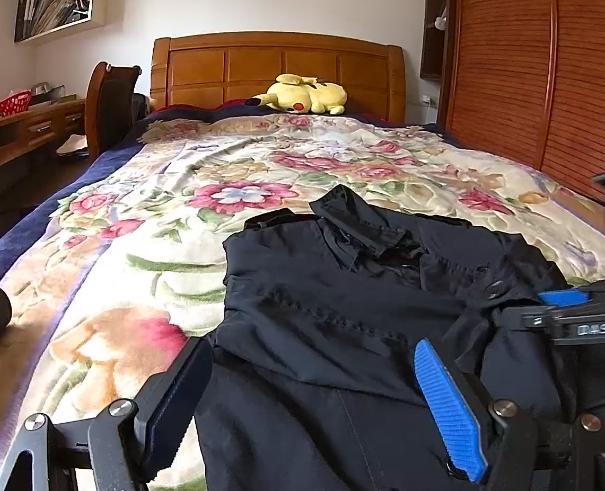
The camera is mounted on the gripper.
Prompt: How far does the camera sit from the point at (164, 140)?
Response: Around 44.5 inches.

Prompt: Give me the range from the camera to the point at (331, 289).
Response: Around 12.6 inches.

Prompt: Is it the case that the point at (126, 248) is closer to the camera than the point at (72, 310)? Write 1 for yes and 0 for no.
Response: 0

